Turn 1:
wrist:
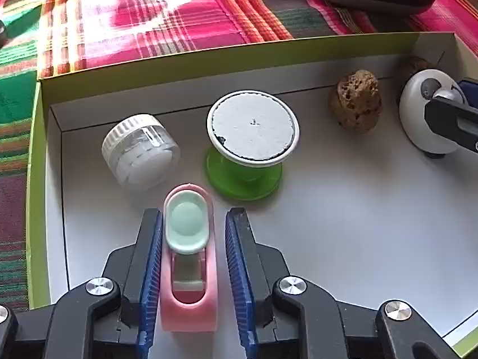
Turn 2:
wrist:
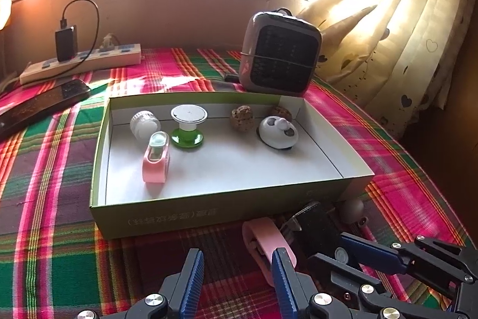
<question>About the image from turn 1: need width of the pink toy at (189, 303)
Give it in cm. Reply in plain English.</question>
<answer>Approximately 1.5cm.</answer>
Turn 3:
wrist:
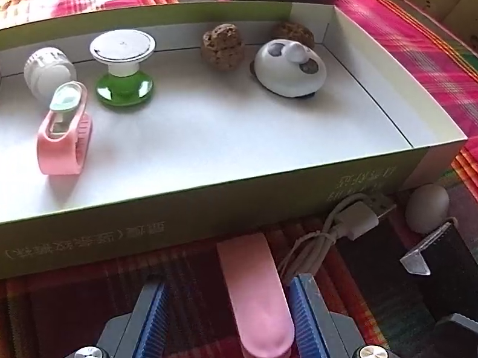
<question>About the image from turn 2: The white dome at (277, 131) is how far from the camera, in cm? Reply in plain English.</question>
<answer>24.2cm or so.</answer>
